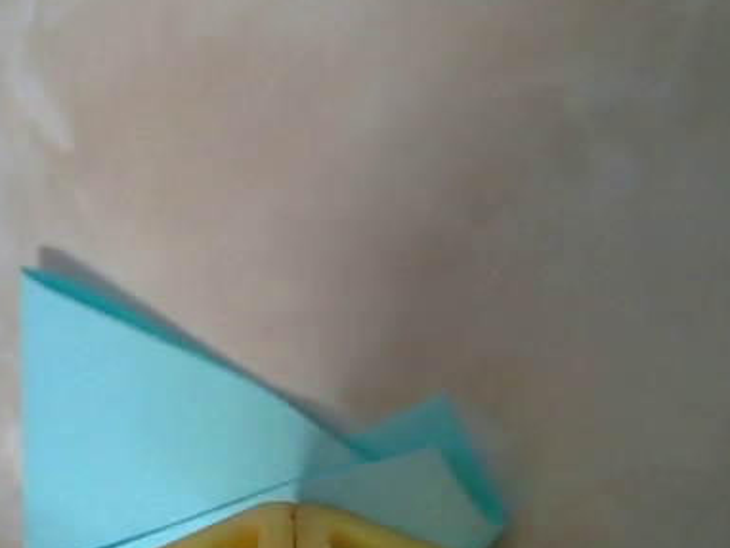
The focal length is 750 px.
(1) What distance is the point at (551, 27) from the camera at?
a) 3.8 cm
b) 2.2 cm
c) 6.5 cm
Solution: c
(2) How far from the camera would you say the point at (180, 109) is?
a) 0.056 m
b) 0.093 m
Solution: b
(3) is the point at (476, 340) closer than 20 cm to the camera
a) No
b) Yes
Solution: b
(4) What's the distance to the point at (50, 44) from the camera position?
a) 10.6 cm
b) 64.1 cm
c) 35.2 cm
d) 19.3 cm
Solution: a
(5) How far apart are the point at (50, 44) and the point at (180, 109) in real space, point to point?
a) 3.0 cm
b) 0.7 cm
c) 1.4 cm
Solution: a
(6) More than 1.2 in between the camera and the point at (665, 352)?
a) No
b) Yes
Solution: b
